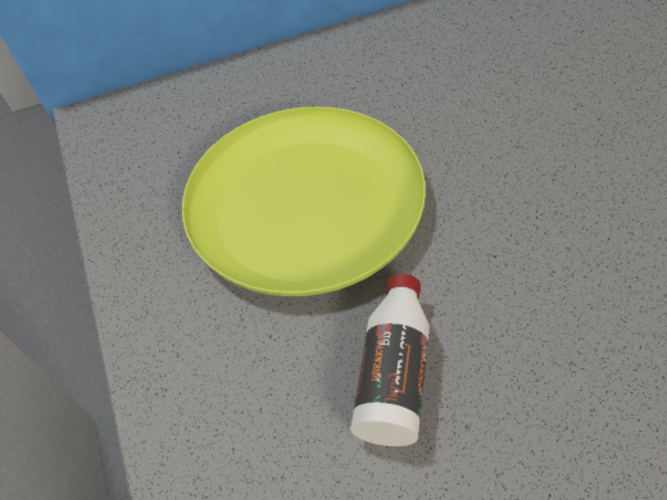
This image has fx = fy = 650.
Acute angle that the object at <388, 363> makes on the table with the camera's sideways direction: 80 degrees
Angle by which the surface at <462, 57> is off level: 0 degrees
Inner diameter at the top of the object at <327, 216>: 25cm
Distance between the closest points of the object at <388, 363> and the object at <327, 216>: 2cm
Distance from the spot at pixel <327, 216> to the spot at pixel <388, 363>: 21cm
